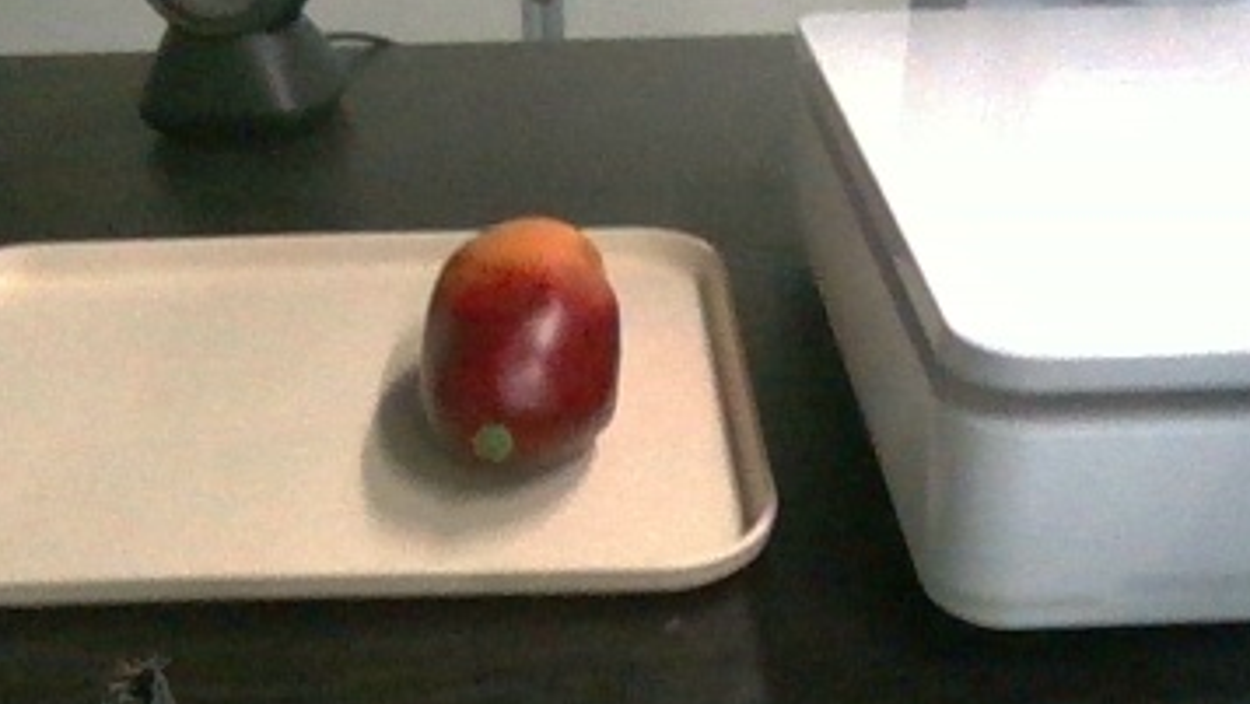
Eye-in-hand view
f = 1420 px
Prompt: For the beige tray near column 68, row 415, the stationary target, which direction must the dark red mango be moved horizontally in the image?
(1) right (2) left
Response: 2

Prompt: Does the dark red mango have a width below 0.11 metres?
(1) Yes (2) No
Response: 1

